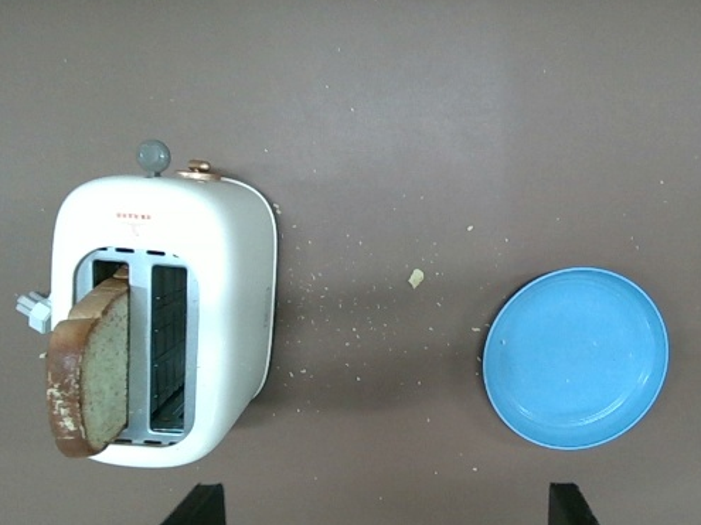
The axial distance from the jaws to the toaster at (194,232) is 23 cm.
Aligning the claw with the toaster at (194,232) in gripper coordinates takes 15 cm left and 8 cm up.
